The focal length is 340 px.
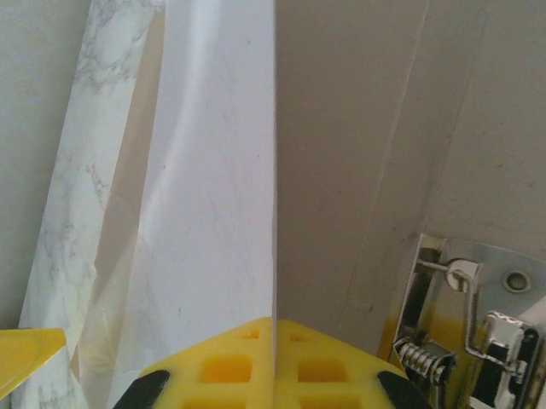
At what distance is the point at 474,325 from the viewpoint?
0.276 ft

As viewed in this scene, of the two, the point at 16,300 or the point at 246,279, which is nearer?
the point at 246,279

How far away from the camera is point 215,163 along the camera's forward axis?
0.172m

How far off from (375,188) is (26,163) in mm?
514

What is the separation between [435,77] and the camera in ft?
0.332

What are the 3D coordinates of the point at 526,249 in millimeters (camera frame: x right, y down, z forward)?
(62, 10, 81)

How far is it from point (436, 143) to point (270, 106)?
0.074 meters

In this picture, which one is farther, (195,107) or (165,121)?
(165,121)

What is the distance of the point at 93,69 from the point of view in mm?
373

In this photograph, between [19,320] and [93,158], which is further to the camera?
[19,320]

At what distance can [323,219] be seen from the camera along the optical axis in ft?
0.410

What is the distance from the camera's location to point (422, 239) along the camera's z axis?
97mm

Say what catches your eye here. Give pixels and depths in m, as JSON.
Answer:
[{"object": "folder", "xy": [358, 128], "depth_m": 0.119}, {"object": "sheet", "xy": [212, 170], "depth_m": 0.173}, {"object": "metal spring clip", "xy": [469, 325], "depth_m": 0.085}]

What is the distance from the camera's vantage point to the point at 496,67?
90 millimetres

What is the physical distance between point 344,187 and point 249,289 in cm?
6.0

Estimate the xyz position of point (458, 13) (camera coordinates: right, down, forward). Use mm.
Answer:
(55, -58, 99)

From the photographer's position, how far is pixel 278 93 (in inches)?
5.86
